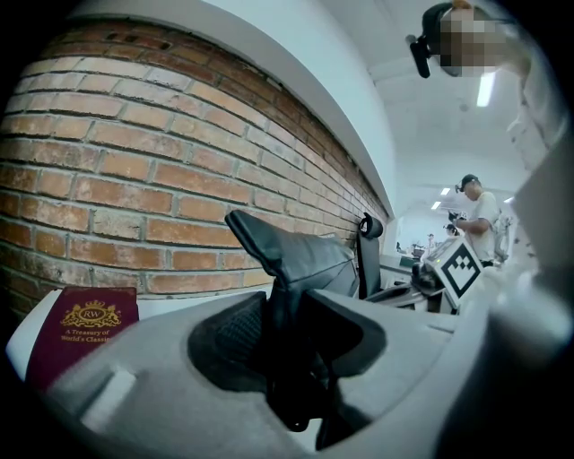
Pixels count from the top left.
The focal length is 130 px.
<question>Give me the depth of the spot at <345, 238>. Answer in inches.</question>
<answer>32 inches</answer>
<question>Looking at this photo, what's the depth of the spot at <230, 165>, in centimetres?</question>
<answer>31 centimetres</answer>
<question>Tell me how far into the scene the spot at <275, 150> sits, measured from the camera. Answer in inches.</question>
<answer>15 inches</answer>
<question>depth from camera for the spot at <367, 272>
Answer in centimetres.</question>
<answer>76 centimetres</answer>
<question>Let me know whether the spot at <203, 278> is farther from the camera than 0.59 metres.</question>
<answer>No</answer>
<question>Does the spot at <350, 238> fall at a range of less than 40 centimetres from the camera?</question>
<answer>No</answer>
